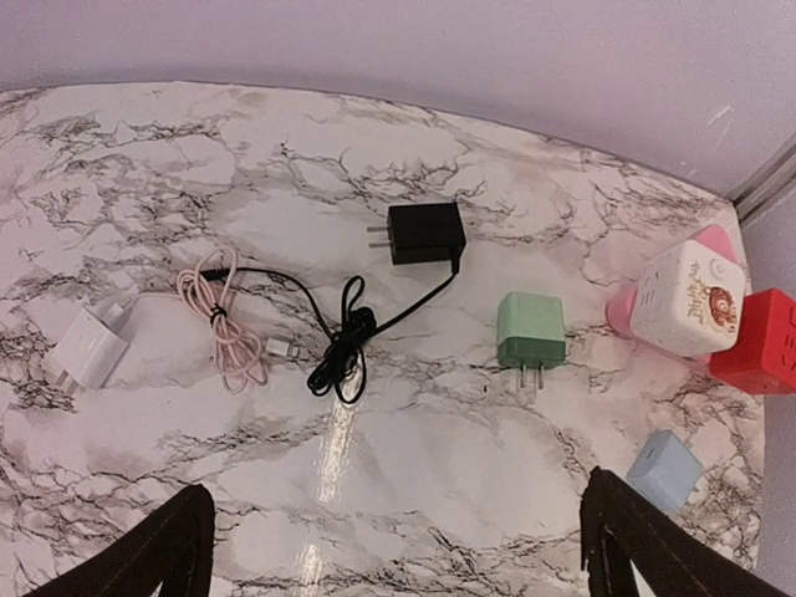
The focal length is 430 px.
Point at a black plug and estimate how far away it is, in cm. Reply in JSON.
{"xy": [427, 230], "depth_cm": 28.4}
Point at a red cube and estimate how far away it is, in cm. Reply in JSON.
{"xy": [759, 366], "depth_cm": 20.1}
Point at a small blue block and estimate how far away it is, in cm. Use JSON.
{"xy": [664, 473], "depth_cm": 22.7}
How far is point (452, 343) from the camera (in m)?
0.281
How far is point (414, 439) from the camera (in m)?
0.256
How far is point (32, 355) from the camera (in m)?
0.253
